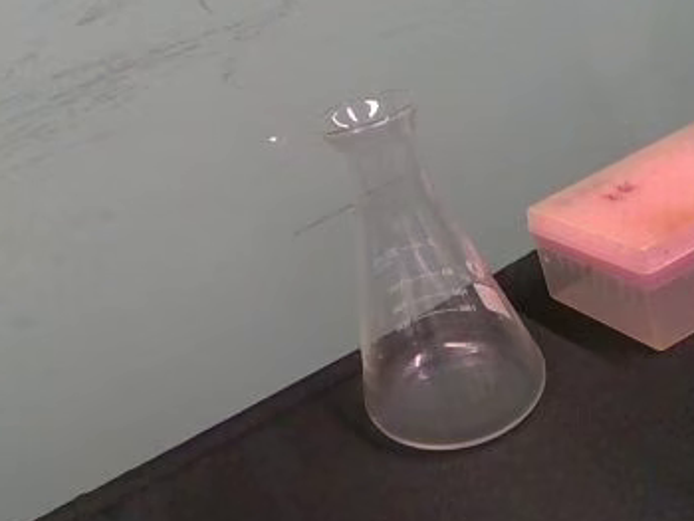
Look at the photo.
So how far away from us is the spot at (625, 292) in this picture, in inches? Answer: That's 13.9 in.
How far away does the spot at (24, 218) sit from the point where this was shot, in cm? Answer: I'd say 56.4 cm.
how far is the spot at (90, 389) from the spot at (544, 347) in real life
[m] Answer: Around 0.390 m.
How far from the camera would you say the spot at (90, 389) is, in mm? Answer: Estimated at 622 mm.
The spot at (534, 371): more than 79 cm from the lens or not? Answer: no
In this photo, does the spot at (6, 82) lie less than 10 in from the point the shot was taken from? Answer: no
